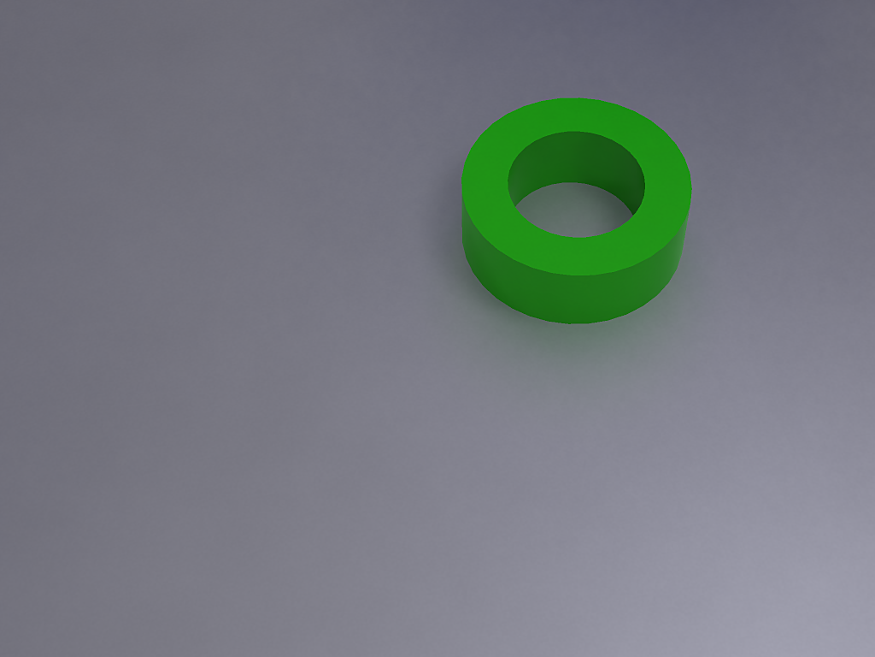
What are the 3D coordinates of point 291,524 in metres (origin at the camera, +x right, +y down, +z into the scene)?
(-0.031, 0.042, 0.352)

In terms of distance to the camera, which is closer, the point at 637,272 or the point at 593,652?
the point at 593,652

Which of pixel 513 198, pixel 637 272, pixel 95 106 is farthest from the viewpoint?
pixel 95 106

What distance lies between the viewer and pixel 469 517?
352mm

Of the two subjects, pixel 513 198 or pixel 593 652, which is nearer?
pixel 593 652

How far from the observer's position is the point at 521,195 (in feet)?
1.31

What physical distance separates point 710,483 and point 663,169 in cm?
7.6

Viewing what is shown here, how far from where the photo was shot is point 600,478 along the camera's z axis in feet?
1.17

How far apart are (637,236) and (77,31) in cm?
16.8

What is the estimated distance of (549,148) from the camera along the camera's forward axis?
392mm

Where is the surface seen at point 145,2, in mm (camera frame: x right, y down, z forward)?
(-79, -88, 443)

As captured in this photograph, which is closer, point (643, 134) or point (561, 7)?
point (643, 134)

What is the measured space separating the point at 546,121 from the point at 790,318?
7.4 cm

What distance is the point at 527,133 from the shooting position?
0.39 meters

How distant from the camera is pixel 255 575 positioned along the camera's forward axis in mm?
345

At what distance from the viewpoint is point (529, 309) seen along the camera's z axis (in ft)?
1.25

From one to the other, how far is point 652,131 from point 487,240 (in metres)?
0.05

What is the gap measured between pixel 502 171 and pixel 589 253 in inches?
1.22

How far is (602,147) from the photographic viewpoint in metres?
0.39

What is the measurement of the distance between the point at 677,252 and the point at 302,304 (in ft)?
0.29

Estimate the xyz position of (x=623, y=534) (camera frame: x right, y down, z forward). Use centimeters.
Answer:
(4.0, 4.4, 34.9)

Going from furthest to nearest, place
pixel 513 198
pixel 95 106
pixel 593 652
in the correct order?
pixel 95 106 > pixel 513 198 > pixel 593 652

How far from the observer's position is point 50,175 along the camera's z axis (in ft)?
1.34
